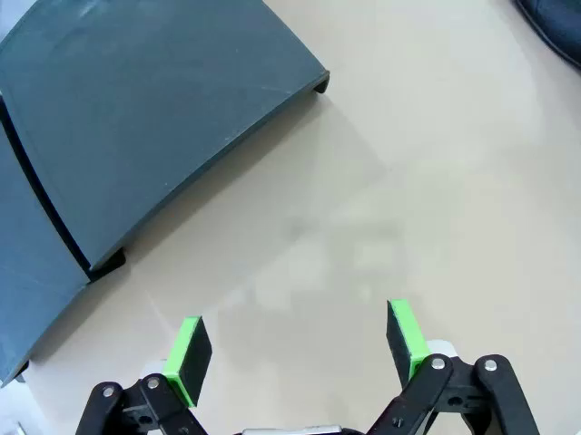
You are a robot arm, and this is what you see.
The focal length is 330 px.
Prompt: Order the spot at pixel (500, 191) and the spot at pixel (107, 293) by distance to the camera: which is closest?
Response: the spot at pixel (500, 191)

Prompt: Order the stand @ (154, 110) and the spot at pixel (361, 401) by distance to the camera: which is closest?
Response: the stand @ (154, 110)

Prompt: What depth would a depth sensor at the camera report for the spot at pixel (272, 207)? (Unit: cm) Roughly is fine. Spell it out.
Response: twenty-five centimetres

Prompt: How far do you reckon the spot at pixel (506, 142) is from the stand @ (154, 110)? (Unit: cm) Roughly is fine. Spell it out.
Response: twenty-seven centimetres

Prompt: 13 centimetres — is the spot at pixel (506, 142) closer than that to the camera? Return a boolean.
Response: false

